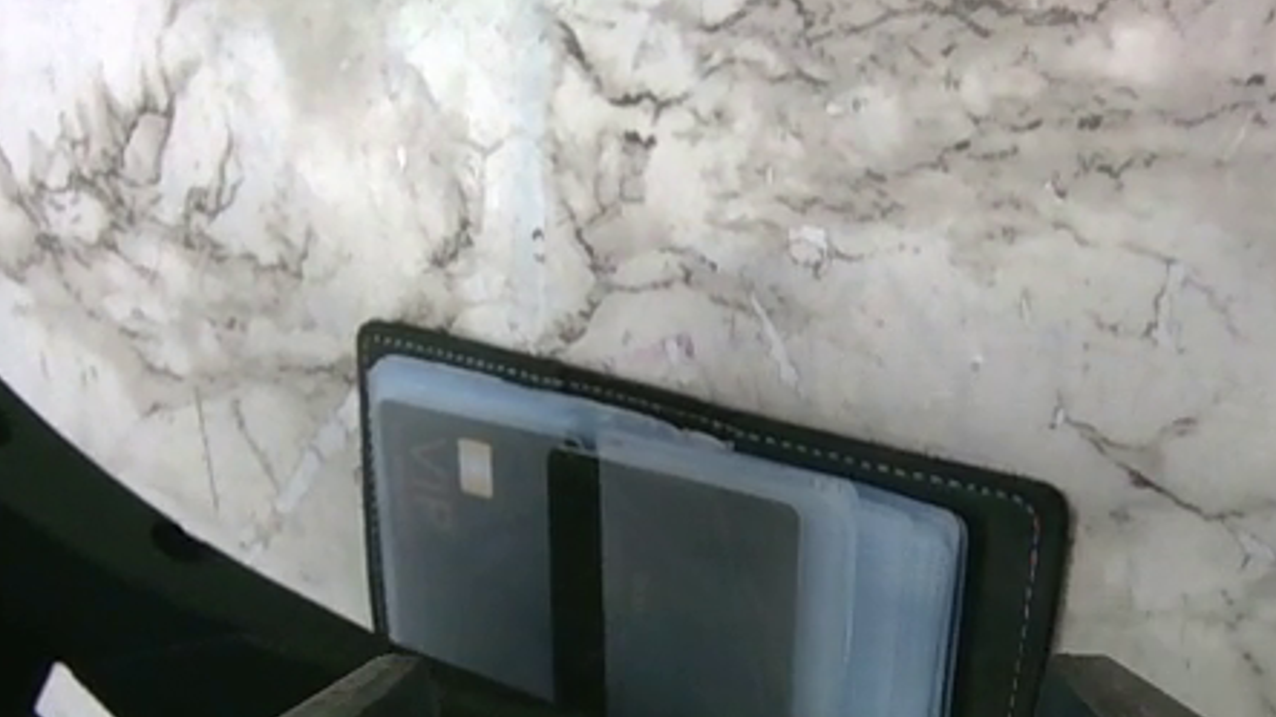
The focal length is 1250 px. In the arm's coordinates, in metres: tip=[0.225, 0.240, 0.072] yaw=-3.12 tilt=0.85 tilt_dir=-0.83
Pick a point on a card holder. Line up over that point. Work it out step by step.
Card holder: at (1012, 511)
Spot straight below the gripper: (951, 573)
Offset right in the image ~ 0.007 m
Offset up in the image ~ 0.010 m
Image right, in the arm's axes = (cos(yaw), sin(yaw)) = (cos(-3.12), sin(-3.12)) = (-1.000, -0.022)
Image up, in the arm's axes = (-sin(yaw), cos(yaw)) = (0.022, -1.000)
Move = offset right * image right + offset up * image up = 0.007 * (-1.000, -0.022) + 0.010 * (0.022, -1.000) = (-0.007, -0.010) m
New position = tip + move = (0.225, 0.240) + (-0.007, -0.010) = (0.218, 0.230) m
Length of the move = sqrt((-0.007)**2 + (-0.010)**2) = 0.012 m
Already lined up (within 0.02 m)? 0.012 < 0.02, so yes
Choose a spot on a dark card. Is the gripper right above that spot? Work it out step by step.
Dark card: at (698, 545)
Spot straight below the gripper: (951, 573)
Offset right in the image ~ -0.048 m
Offset up in the image ~ -0.003 m
Image right, in the arm's axes = (cos(yaw), sin(yaw)) = (cos(-3.12), sin(-3.12)) = (-1.000, -0.022)
Image up, in the arm's axes = (-sin(yaw), cos(yaw)) = (0.022, -1.000)
Move = offset right * image right + offset up * image up = -0.048 * (-1.000, -0.022) + (-0.003) * (0.022, -1.000) = (0.048, 0.004) m
New position = tip + move = (0.225, 0.240) + (0.048, 0.004) = (0.273, 0.244) m
Length of the move = sqrt(0.048**2 + 0.004**2) = 0.048 m
Lined up (within 0.02 m)? 0.048 >= 0.02, so no
